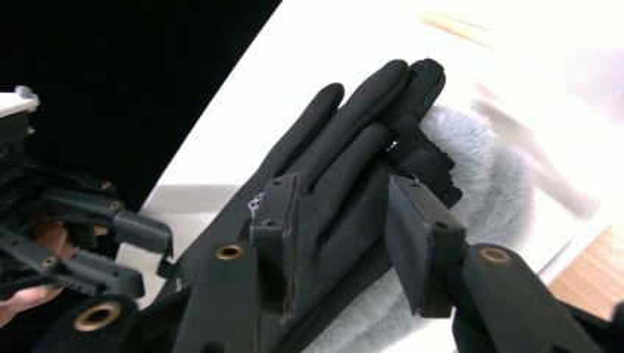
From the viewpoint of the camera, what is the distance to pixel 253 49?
0.207m

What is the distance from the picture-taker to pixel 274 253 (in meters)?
0.073

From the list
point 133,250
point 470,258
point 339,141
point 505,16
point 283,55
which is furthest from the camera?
point 133,250

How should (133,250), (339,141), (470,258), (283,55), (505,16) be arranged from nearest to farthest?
1. (470,258)
2. (339,141)
3. (505,16)
4. (283,55)
5. (133,250)

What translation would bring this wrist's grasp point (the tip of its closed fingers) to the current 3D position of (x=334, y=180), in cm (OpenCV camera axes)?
(0.1, -0.5, 2.6)

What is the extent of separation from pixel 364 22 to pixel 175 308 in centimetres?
20.6

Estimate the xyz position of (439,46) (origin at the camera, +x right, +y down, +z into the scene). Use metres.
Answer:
(0.082, -0.084, 0.205)

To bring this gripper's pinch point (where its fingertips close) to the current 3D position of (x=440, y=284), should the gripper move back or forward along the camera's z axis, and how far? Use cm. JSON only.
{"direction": "back", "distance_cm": 3.8}

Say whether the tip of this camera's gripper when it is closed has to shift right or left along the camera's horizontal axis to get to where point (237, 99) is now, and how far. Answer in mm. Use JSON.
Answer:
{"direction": "left", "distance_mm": 60}

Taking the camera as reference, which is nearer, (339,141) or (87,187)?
(339,141)

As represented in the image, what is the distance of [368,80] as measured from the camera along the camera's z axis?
6.39 inches

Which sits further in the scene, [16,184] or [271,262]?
[16,184]

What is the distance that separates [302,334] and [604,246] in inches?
5.62

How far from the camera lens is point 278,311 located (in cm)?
7.8

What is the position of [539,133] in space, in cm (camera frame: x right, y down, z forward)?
(12.4, -2.4, 17.3)

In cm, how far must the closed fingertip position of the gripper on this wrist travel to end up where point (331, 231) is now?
2.5

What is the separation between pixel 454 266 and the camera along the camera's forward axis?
0.072m

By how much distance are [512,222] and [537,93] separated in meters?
0.080

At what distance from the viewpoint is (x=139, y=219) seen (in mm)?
205

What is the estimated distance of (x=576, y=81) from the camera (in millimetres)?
169

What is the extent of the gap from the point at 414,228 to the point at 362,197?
5.0cm

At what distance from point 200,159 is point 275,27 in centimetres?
10.8

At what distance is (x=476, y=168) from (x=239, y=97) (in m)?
0.156

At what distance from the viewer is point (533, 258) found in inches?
6.31

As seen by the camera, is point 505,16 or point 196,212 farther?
point 196,212

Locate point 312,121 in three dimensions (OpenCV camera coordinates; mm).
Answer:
(1, -29, 170)

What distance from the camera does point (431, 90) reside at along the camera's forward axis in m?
0.158
